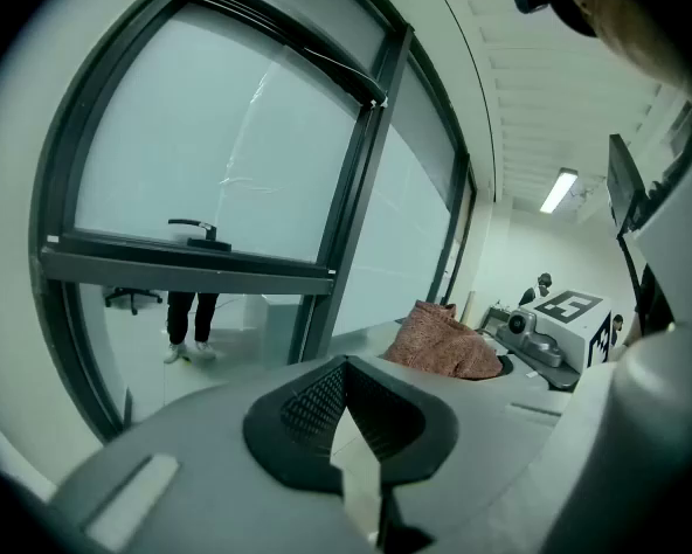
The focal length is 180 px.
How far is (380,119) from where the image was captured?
0.608 metres

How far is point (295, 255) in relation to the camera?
645mm

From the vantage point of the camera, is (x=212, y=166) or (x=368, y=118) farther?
(x=368, y=118)

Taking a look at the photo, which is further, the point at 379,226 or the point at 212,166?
the point at 379,226

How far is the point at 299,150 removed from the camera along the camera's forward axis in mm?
521

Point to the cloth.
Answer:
(445, 340)

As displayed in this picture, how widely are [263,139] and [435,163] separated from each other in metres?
1.441

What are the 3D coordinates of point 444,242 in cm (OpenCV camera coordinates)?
(117.9, -40.9, 192.8)

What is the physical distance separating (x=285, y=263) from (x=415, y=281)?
4.313 feet

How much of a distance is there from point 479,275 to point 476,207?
115.4 centimetres

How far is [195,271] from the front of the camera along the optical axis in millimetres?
368

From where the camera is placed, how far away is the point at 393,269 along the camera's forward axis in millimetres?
1197

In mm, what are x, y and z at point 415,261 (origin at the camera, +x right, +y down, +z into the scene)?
(590, -133, 1437)

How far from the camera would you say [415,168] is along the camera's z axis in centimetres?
107.0

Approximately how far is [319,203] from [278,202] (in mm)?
166

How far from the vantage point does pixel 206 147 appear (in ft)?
1.110

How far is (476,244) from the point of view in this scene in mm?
2513
